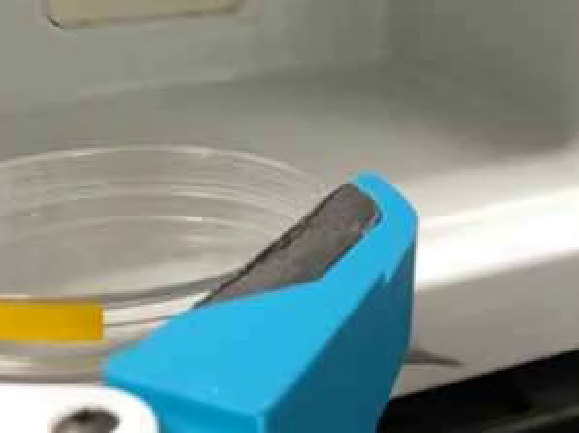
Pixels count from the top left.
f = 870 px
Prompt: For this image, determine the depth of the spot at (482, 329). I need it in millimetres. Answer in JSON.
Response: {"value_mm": 231}

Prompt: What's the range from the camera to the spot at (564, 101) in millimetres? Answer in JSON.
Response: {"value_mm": 310}

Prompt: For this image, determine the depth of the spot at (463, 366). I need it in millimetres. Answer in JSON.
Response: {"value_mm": 233}

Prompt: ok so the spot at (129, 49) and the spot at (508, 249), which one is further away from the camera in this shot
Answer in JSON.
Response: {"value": "spot at (129, 49)"}

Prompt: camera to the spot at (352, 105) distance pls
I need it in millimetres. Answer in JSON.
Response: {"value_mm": 390}

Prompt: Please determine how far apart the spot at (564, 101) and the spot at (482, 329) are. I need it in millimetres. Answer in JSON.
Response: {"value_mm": 117}

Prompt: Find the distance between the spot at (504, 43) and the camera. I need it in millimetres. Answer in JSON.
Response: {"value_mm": 348}

